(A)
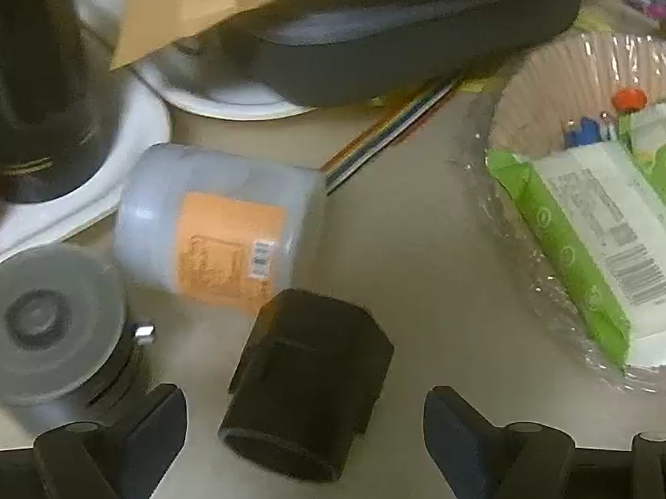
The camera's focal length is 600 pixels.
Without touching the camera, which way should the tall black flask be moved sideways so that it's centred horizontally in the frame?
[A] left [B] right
[B]
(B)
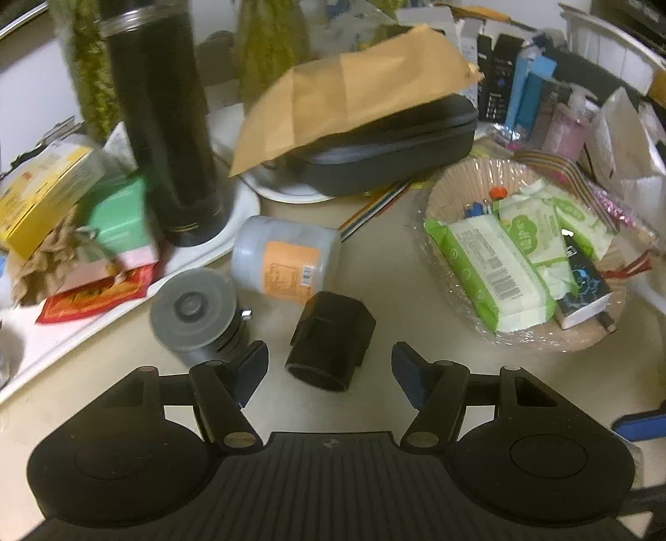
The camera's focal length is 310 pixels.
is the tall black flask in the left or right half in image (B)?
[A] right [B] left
[B]
